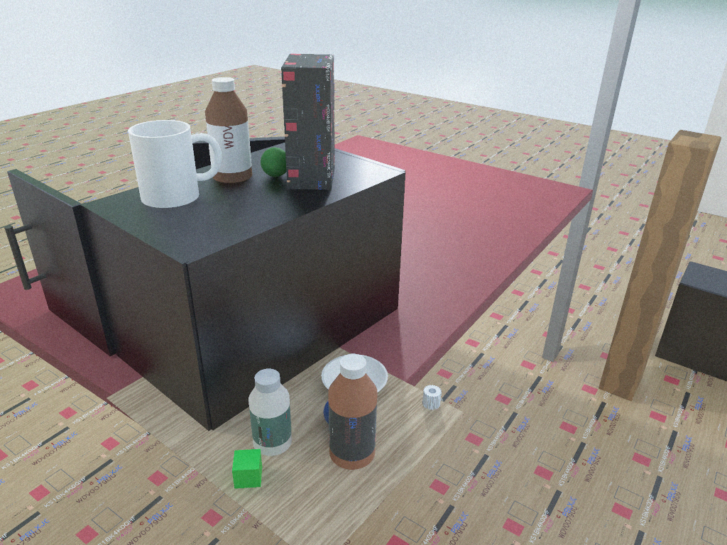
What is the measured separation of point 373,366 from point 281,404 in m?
0.20

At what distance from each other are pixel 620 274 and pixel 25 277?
2509 mm

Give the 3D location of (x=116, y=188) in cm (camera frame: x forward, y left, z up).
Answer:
(353.3, 147.7, 50.2)

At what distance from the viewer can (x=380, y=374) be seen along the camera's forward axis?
86.4 centimetres

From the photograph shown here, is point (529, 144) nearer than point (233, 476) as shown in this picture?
No

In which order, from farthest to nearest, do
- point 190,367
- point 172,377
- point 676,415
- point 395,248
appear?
point 676,415, point 395,248, point 172,377, point 190,367

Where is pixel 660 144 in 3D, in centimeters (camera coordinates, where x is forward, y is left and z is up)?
(444.2, -222.9, 96.2)

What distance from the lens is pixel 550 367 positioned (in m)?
2.16

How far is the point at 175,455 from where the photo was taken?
5.827 ft

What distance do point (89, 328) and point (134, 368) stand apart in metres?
0.11

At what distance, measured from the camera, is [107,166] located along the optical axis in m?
3.85

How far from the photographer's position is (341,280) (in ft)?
2.89

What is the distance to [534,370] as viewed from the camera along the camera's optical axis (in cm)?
214.4

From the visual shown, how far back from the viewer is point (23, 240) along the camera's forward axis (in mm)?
2944

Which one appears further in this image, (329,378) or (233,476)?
(329,378)

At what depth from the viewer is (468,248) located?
123.8cm

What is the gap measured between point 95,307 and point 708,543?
1607mm
